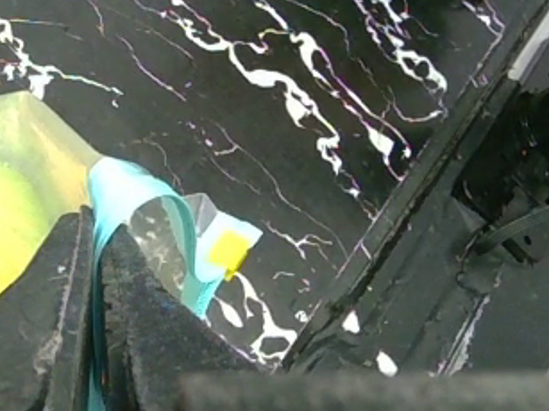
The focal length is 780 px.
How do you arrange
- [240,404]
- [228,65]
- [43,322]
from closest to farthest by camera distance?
[240,404]
[43,322]
[228,65]

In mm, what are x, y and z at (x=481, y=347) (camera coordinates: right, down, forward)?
(116, 81, 491)

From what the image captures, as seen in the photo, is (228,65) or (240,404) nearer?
(240,404)

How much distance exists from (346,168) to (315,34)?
9.4cm

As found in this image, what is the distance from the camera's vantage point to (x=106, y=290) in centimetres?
10.5

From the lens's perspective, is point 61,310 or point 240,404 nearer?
point 240,404

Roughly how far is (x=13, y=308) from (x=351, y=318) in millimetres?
365

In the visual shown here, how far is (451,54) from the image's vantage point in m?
0.577

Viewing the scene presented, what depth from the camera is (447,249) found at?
19.95 inches

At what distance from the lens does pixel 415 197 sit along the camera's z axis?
20.02 inches

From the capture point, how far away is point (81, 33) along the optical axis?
0.414m

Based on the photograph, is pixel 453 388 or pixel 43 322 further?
pixel 43 322

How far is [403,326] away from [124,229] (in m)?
0.353

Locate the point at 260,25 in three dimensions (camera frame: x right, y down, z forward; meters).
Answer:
(-0.010, -0.113, 0.488)

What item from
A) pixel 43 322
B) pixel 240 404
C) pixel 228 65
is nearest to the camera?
pixel 240 404

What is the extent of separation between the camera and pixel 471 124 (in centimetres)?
55.9

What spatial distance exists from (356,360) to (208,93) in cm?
16.7

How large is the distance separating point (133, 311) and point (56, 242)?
0.034m

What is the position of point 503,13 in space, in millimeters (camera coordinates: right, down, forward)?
(170, -148, 626)

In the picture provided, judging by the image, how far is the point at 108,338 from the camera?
0.089m

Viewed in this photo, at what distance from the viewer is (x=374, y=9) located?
1.806ft

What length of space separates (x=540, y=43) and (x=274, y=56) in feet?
0.820

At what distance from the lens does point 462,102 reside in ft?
1.847
